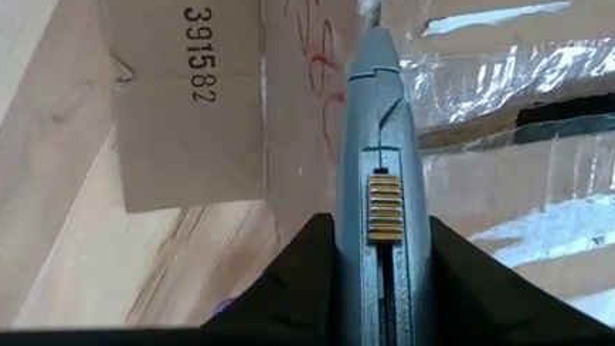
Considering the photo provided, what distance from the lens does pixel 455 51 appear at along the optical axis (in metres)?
0.137

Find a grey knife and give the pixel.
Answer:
[370,173]

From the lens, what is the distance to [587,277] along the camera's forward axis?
0.188 meters

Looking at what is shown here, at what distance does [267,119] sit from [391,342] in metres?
0.199

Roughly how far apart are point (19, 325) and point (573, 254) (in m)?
0.284

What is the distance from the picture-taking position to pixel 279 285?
0.230ft

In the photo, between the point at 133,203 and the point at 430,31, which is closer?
the point at 430,31

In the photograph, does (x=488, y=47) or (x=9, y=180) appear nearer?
(x=488, y=47)

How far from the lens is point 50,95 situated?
8.88 inches

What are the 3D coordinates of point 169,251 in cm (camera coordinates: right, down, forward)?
(-8.0, 4.6, 27.4)

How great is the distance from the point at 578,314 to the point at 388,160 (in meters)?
0.037

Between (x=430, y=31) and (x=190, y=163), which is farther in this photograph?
(x=190, y=163)

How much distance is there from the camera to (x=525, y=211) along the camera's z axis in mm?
163

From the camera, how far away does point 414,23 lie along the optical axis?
0.129 metres

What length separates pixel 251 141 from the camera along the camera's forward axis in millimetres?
262

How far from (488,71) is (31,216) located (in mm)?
230

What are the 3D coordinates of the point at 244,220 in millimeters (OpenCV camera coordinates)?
(-37, 28, 280)

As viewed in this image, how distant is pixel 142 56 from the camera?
0.230 meters
